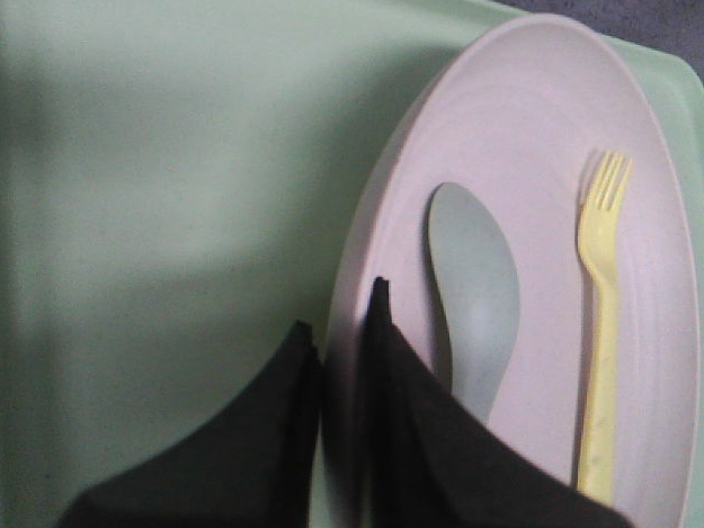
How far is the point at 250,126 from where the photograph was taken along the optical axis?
174 millimetres

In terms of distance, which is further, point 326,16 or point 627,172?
point 627,172

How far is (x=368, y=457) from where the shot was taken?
113 millimetres

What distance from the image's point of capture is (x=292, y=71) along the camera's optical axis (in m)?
0.185

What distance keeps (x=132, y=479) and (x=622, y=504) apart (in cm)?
24.2

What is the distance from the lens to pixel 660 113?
1.081ft

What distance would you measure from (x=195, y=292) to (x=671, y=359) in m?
0.226

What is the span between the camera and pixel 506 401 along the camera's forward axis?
214 mm

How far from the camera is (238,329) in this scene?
16.5cm

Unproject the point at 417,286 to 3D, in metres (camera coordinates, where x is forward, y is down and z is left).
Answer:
(0.181, 0.007, -0.021)

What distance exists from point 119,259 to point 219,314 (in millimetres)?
31

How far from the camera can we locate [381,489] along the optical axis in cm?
10.1

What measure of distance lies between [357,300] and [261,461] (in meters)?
0.057

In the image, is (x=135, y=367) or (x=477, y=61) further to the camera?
(x=477, y=61)

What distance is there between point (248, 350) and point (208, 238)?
0.116ft

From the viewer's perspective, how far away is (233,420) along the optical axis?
0.270 feet

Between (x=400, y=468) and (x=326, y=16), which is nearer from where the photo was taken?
(x=400, y=468)

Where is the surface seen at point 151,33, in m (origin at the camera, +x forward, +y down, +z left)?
(0.160, -0.068, 0.059)

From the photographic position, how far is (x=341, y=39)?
199 millimetres

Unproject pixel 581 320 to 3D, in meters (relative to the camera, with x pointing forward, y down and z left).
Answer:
(0.245, 0.025, -0.101)

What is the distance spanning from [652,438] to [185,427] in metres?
0.212

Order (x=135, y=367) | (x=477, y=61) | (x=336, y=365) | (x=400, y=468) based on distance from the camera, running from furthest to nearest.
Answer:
1. (x=477, y=61)
2. (x=135, y=367)
3. (x=336, y=365)
4. (x=400, y=468)

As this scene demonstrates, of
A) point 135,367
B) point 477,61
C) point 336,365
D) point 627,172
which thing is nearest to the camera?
point 336,365
